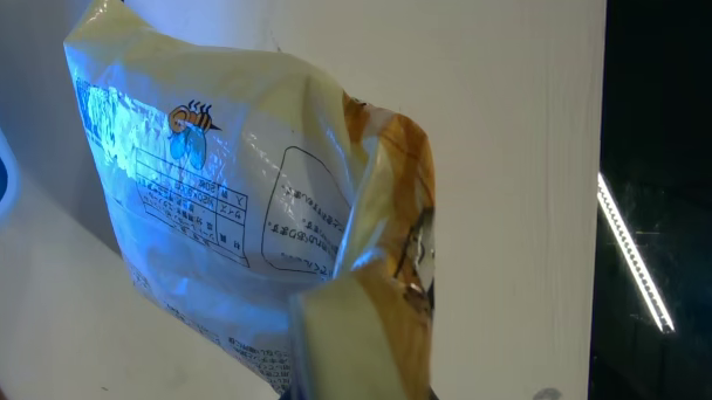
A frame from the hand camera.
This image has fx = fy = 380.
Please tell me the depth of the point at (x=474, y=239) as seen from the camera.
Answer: roughly 0.229 m
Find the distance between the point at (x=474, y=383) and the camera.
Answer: roughly 0.262 m
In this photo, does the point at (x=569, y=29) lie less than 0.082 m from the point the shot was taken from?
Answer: no
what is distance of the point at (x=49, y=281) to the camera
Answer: roughly 0.215 m
